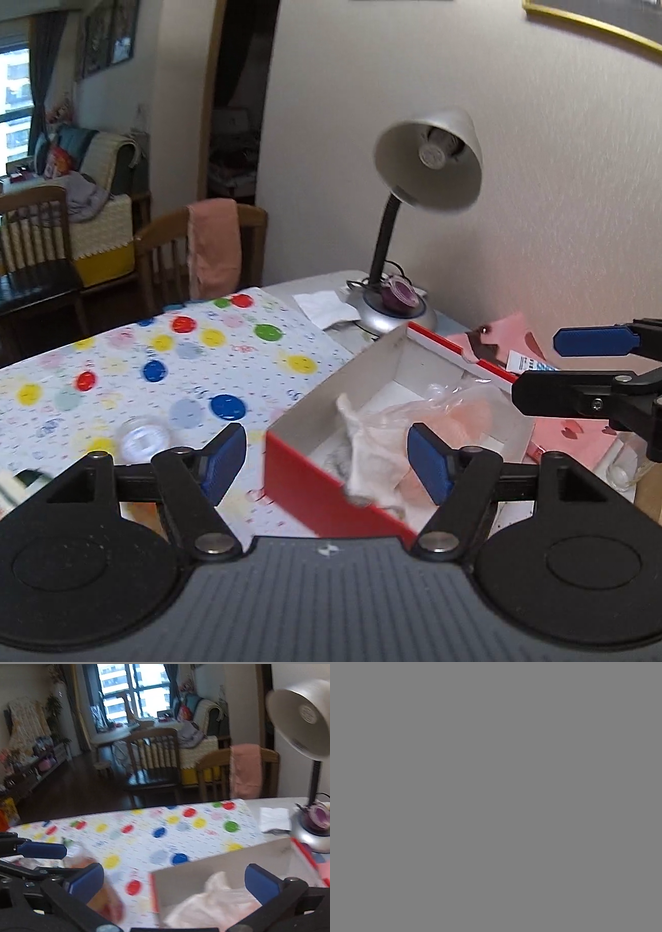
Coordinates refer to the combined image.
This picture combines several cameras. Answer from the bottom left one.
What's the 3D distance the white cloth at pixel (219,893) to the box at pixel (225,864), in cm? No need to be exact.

approx. 6 centimetres

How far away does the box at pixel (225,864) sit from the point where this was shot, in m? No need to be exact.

approx. 0.39 metres

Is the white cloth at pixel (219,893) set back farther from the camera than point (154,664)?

no

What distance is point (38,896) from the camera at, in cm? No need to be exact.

approx. 7 centimetres

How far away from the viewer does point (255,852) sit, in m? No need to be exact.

approx. 0.39 metres

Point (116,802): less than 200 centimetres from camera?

no

